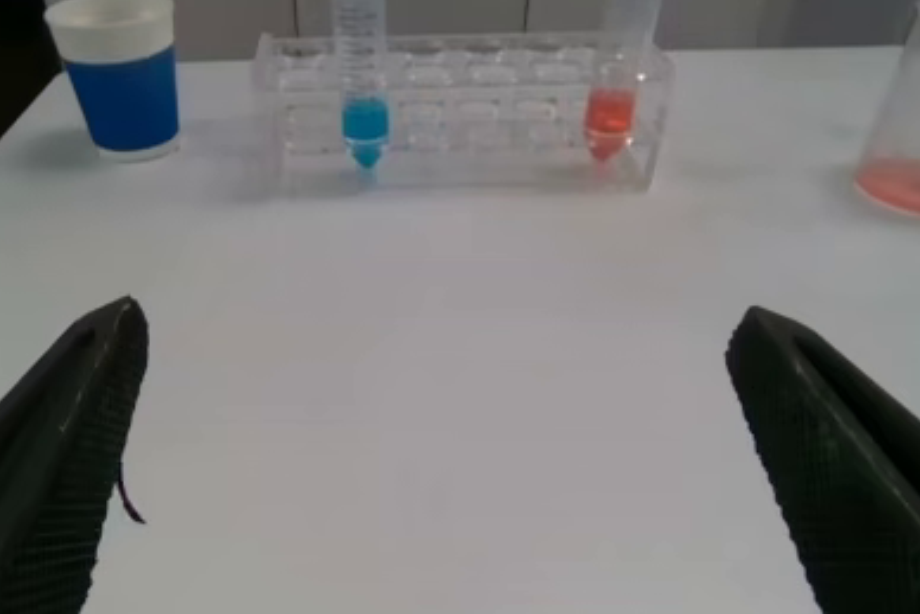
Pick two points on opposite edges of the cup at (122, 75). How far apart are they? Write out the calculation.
Actual span ≈ 6.2 cm
Endpoints: (73, 78), (175, 72)
Span in the image = √((175 - 73)² + (78 - 72)²) = 102 px
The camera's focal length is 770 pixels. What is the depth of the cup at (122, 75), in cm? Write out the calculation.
Distance = focal length × actual span / span in the image = 770 × 6.2 / 102 = 46.8 cm
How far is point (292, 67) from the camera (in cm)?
45.3
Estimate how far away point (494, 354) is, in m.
0.352
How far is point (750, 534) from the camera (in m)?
0.273
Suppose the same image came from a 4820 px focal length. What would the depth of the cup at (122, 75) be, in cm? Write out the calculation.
Distance = focal length × actual span / span in the image = 4820 × 6.2 / 102 = 293.0 cm
